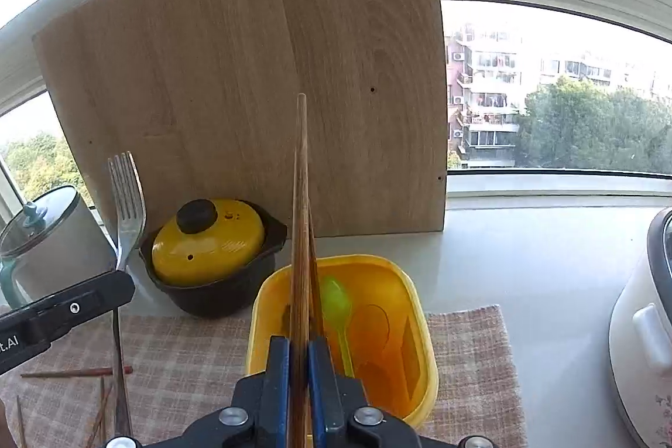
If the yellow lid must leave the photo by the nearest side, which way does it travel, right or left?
left
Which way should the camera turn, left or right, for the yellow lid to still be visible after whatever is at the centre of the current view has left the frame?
left
